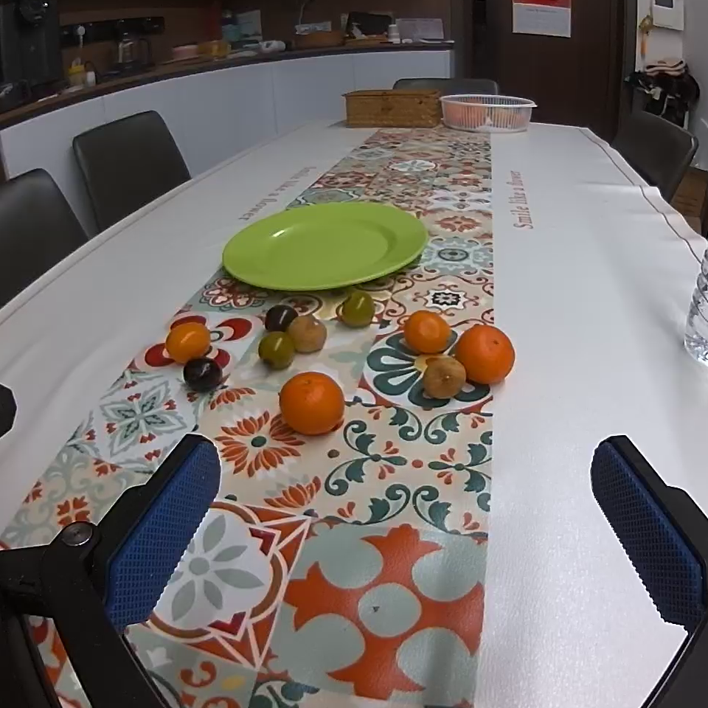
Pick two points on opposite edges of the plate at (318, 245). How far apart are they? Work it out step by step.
True span ≈ 21.7 cm
Opposite edges: (222, 256), (427, 236)
Span in the image = sqrt((427 - 222)^2 + (256 - 236)^2) = 206 px
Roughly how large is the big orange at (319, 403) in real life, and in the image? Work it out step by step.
True span ≈ 3.9 cm
Opposite edges: (279, 403), (344, 403)
Span in the image = 344 - 279 = 65 px
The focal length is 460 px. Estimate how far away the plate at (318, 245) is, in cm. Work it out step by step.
Depth = focal length * true span / span in the image = 460 * 21.7 / 206 = 48.5 cm
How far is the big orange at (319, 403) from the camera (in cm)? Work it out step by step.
Depth = focal length * true span / span in the image = 460 * 3.9 / 65 = 27.6 cm
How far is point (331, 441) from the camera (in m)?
0.265
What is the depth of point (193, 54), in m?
1.666
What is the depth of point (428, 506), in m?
0.223
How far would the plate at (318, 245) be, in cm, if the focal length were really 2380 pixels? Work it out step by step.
Depth = focal length * true span / span in the image = 2380 * 21.7 / 206 = 250.7 cm
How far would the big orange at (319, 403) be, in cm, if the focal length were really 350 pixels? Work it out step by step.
Depth = focal length * true span / span in the image = 350 * 3.9 / 65 = 21.0 cm
